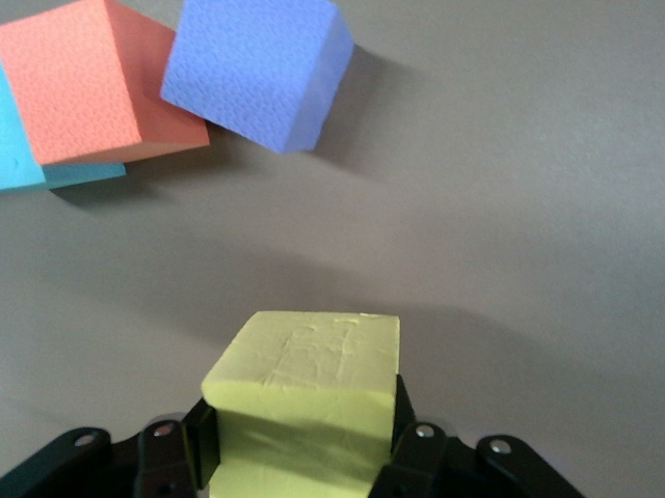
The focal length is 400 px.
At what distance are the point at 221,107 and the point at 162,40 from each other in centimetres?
6.8

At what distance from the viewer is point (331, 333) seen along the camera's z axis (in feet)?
0.494

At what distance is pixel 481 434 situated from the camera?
9.78 inches

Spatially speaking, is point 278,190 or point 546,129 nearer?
point 546,129

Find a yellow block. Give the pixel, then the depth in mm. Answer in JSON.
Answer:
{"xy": [306, 379], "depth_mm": 123}

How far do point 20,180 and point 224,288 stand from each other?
11.9cm

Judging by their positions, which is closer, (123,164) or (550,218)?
(550,218)

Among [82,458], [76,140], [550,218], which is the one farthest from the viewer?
[550,218]

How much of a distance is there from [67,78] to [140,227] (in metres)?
0.102

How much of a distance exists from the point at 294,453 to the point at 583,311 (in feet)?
0.581

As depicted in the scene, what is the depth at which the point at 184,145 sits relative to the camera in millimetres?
217

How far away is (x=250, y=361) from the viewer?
0.134 m

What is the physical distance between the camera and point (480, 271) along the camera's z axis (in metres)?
0.223

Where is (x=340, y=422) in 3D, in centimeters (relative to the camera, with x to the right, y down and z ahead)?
(0.1, 5.1, 12.0)

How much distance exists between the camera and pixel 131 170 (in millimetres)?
247

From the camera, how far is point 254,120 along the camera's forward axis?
164 millimetres

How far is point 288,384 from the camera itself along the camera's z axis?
0.121 metres

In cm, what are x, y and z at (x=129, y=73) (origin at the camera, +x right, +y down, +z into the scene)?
(-8.9, -7.8, 17.2)
